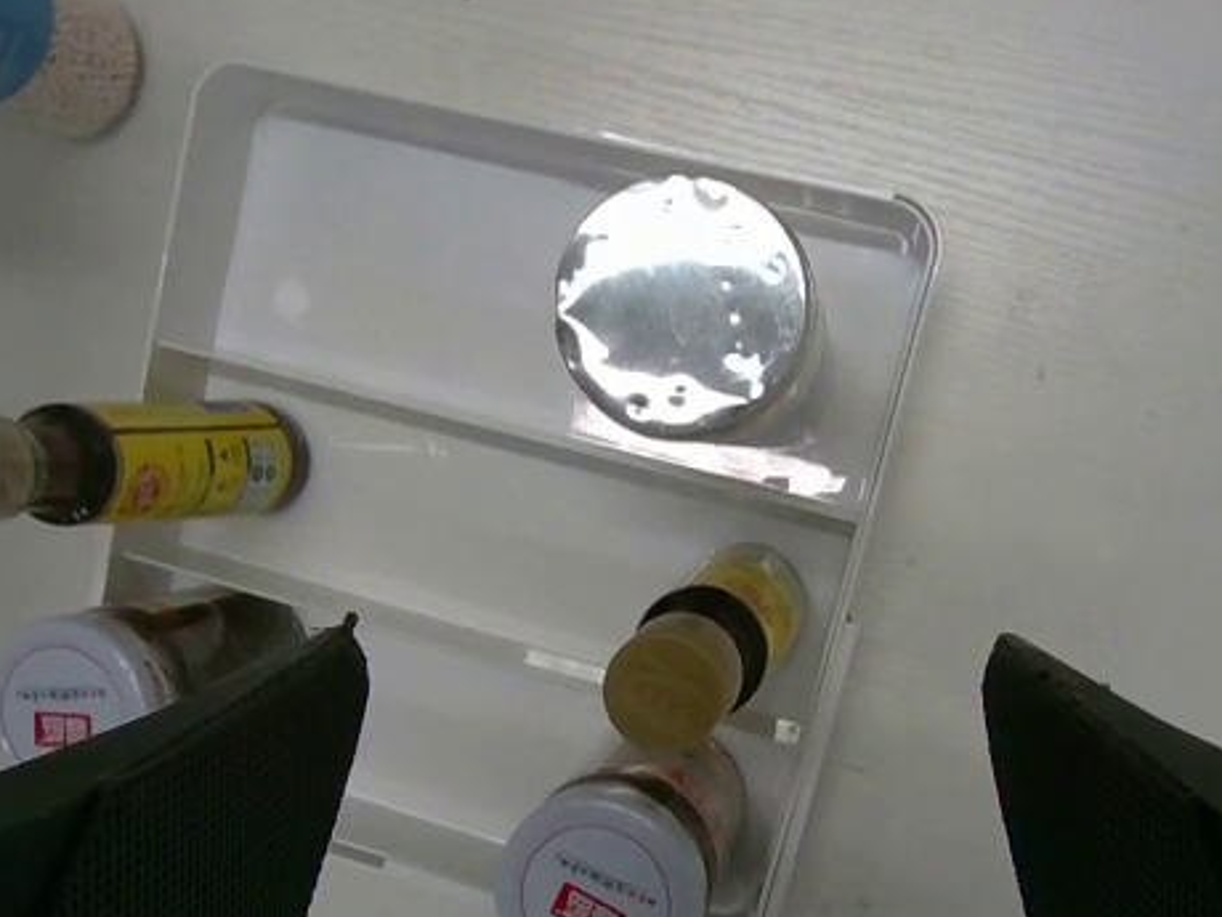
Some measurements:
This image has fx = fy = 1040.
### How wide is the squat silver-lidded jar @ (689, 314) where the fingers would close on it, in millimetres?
~56 millimetres

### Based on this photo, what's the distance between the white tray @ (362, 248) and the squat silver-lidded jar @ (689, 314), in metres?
~0.219 metres

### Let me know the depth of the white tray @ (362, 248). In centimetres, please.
~39.2 centimetres

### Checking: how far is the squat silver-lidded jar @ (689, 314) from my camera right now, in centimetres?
~22.6 centimetres

